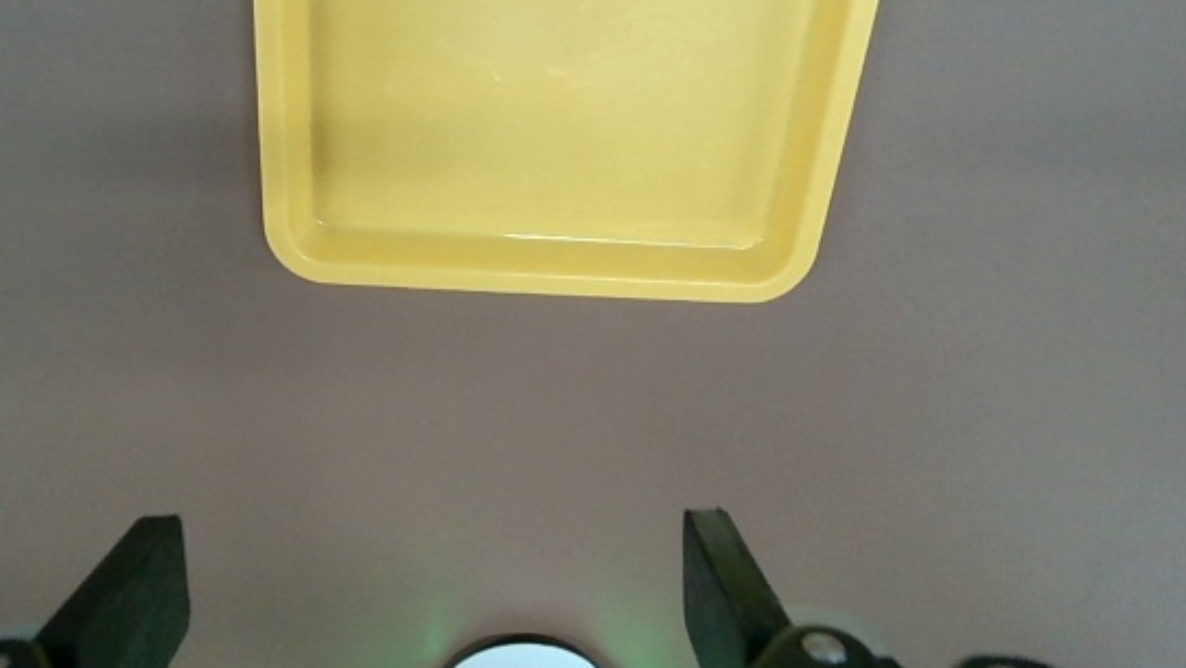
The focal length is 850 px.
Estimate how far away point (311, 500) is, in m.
0.619
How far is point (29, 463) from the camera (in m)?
0.602
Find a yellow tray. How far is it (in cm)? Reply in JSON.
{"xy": [292, 42], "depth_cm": 47.1}
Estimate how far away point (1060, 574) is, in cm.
65.8
